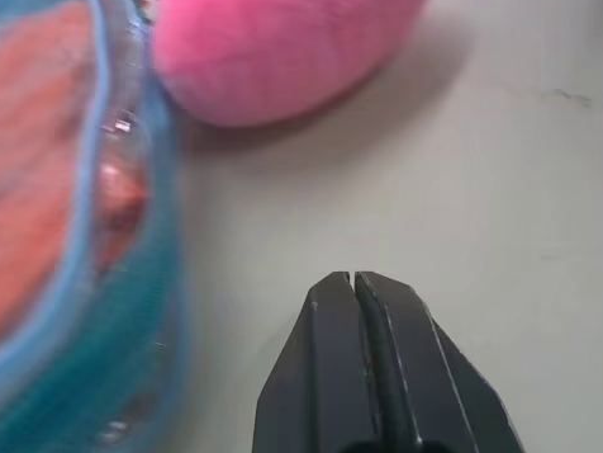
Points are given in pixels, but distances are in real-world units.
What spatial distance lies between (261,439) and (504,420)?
2.9cm

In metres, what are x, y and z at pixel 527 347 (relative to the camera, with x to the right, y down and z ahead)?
(0.047, 0.025, 0.102)

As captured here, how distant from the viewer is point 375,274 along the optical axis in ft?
0.284

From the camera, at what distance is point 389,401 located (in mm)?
62

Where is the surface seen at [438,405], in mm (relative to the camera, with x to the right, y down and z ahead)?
(17, 22, 59)

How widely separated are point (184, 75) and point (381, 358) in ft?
0.302

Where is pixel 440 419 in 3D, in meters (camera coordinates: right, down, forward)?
(0.016, 0.023, 0.058)

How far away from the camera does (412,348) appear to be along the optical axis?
0.066m

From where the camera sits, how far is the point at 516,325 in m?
0.106

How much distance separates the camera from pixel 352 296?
3.07 inches

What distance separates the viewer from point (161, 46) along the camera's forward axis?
129 mm

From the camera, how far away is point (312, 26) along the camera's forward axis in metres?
0.122

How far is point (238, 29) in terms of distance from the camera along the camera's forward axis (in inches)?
4.72

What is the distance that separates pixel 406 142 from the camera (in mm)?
148
